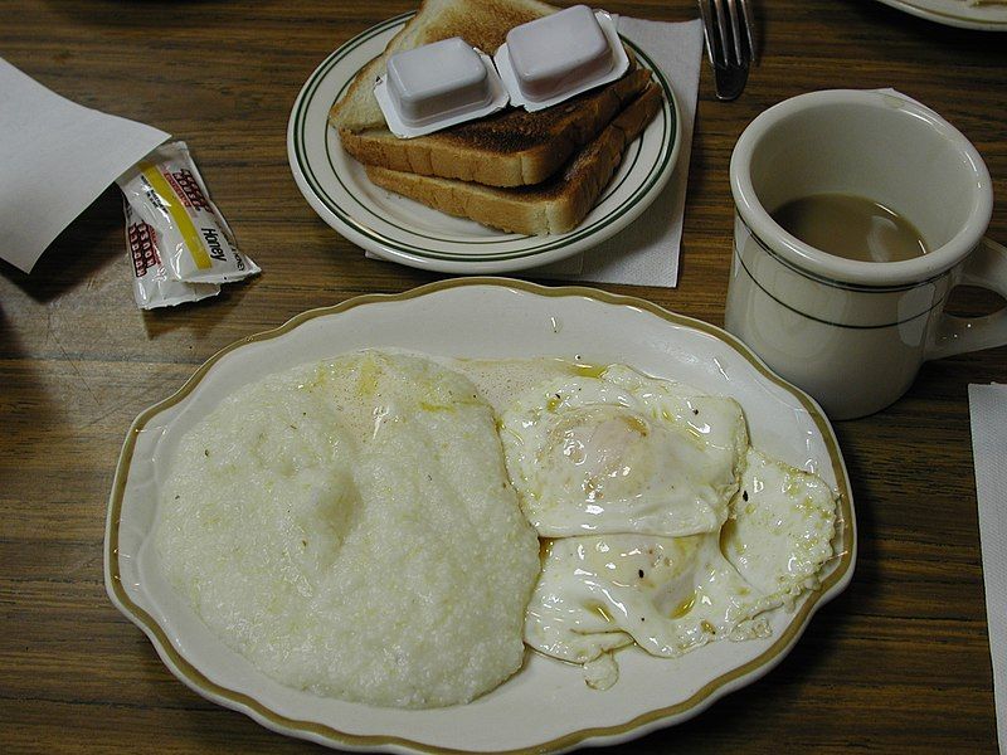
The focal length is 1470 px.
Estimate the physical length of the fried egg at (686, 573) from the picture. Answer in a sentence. In real life, the fried egg at (686, 573) is about 4.8 inches long.
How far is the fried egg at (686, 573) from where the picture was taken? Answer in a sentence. Along the camera's viewing axis, the fried egg at (686, 573) is 21.2 inches out.
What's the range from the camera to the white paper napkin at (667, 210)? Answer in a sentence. The depth of the white paper napkin at (667, 210) is 26.3 inches.
